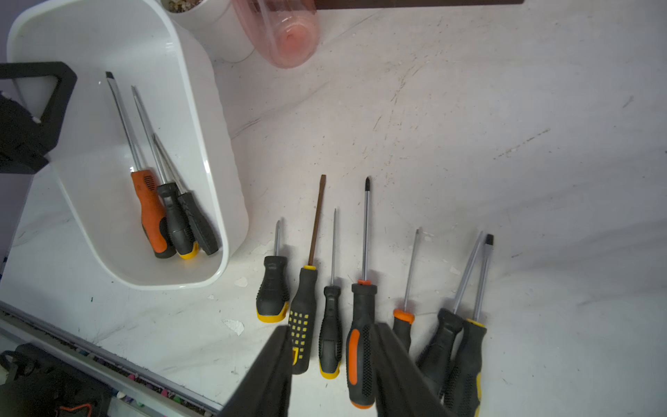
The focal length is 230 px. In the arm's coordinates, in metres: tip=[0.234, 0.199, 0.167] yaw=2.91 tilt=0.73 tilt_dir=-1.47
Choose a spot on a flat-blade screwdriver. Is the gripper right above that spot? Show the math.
Flat-blade screwdriver: at (332, 330)
Spot straight below the gripper: (370, 295)
Offset right in the image: about -0.038 m
Offset up in the image: about -0.032 m
Image right, in the arm's axes = (cos(yaw), sin(yaw)) = (cos(2.91), sin(2.91)) = (-0.973, 0.230)
Image up, in the arm's axes = (-sin(yaw), cos(yaw)) = (-0.230, -0.973)
Move = offset right * image right + offset up * image up = -0.038 * (-0.973, 0.230) + (-0.032) * (-0.230, -0.973) = (0.044, 0.022) m
Target = tip + move = (0.234, 0.199) + (0.044, 0.022) = (0.278, 0.221) m
Distance to move = sqrt(0.044^2 + 0.022^2) = 0.049 m
Lined up (within 0.02 m)? 0.049 >= 0.02, so no
